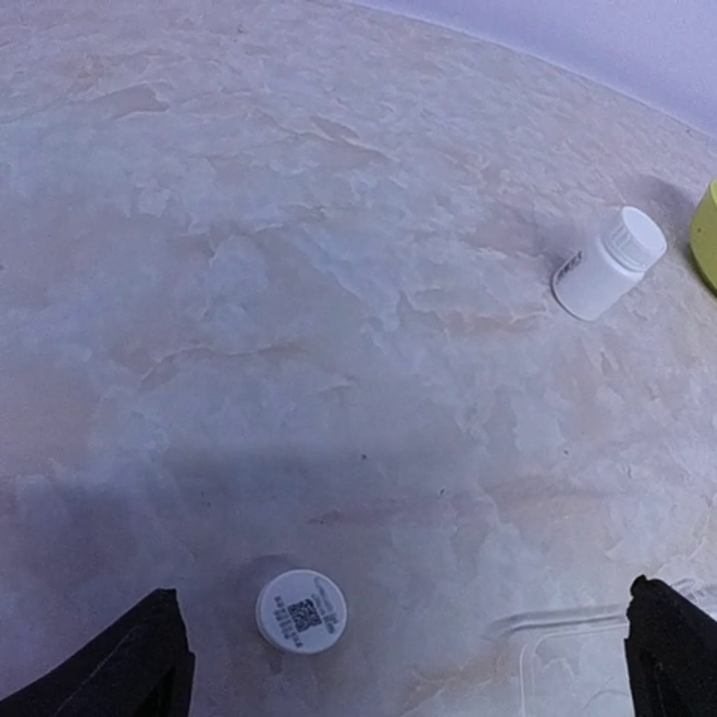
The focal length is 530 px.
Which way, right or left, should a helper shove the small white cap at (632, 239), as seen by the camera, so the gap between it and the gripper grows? Right
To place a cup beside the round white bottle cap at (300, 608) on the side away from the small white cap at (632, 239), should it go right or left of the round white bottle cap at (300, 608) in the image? Left
